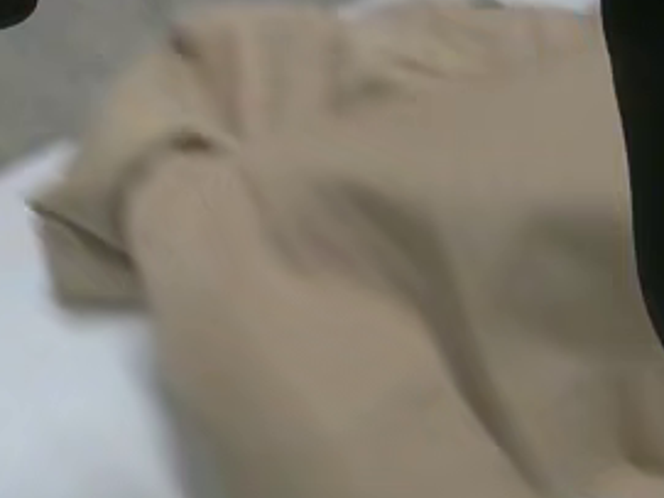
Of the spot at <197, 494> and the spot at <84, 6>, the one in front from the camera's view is the spot at <197, 494>.
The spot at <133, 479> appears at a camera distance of 323 millimetres.
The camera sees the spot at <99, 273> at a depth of 446 millimetres.
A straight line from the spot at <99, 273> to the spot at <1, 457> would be 115 millimetres long.
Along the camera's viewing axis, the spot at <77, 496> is 322 millimetres out.
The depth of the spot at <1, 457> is 354 millimetres.
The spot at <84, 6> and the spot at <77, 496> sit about 480 millimetres from each other.
